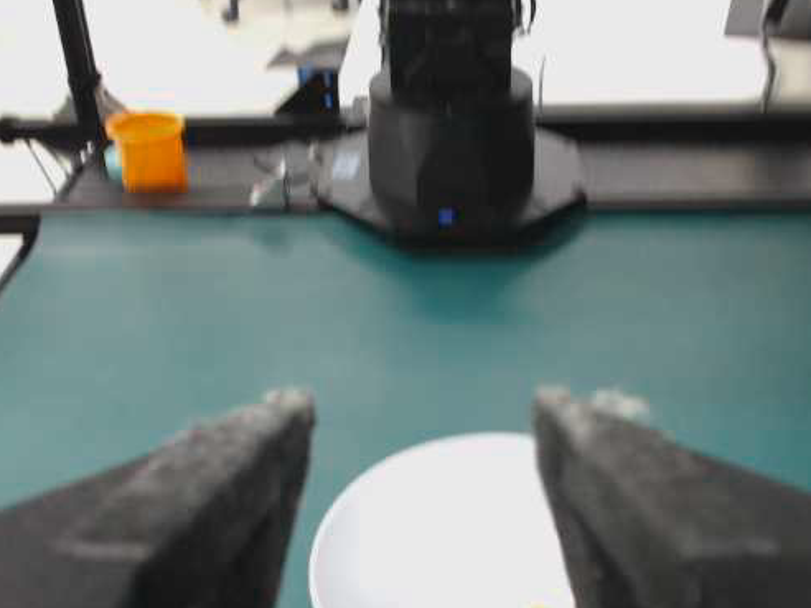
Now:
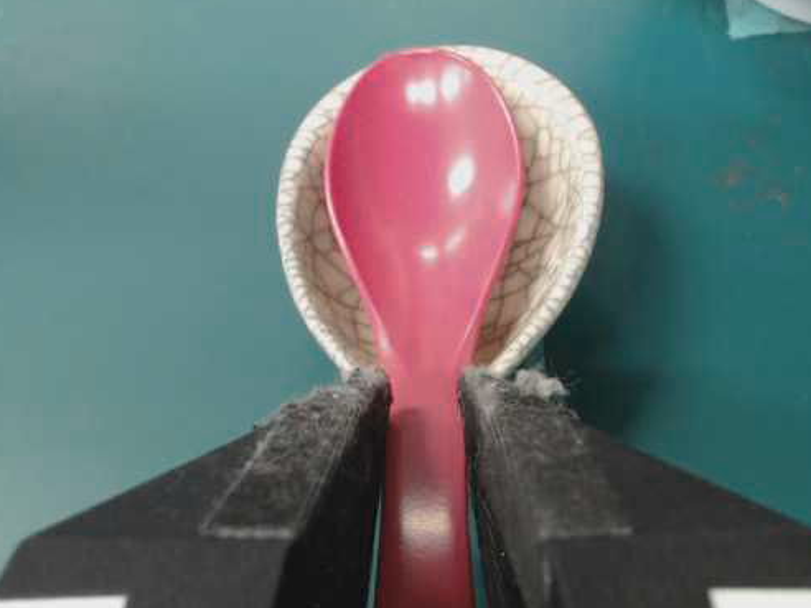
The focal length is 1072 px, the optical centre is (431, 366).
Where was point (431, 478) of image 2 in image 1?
out of view
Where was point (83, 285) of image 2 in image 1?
out of view
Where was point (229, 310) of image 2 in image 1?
out of view
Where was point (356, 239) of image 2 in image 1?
out of view
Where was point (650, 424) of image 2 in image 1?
out of view
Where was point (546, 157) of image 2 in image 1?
out of view
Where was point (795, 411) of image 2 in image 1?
out of view
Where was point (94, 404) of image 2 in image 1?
out of view
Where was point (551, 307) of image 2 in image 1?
out of view
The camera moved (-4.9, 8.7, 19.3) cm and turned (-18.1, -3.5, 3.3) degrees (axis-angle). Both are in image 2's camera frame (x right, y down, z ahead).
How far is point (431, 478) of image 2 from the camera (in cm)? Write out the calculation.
Match in image 1: out of view, so can't triangulate
Depth by eye ≈ 15.8 cm
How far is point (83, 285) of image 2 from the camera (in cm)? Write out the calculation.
Match in image 1: out of view, so can't triangulate
Depth by eye ≈ 23.5 cm
